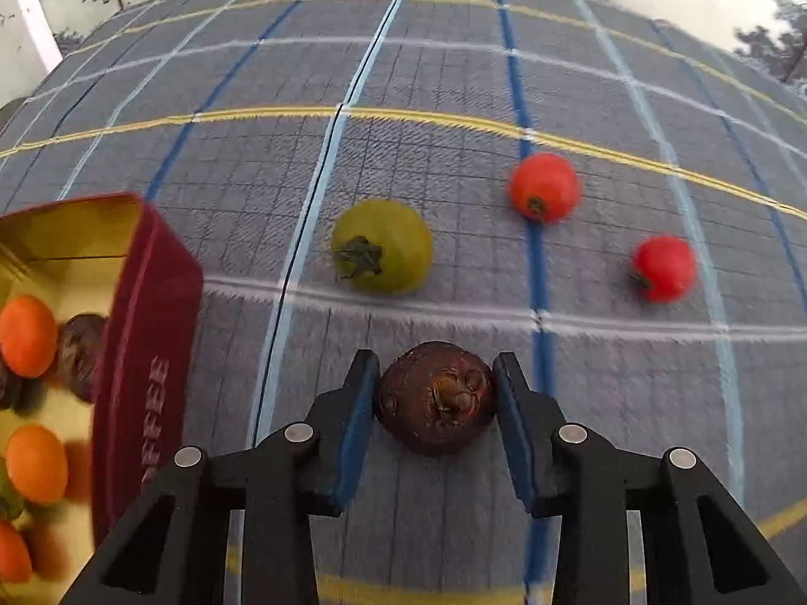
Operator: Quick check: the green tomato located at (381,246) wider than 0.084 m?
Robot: no
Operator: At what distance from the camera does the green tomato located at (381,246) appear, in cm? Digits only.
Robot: 12.5
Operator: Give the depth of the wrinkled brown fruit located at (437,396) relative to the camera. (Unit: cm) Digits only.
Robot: 9.7
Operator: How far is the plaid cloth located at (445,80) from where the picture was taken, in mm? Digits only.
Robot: 228
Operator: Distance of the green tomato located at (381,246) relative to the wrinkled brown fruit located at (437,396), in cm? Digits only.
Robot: 5.3
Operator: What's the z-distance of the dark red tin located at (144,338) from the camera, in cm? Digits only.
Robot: 9.7
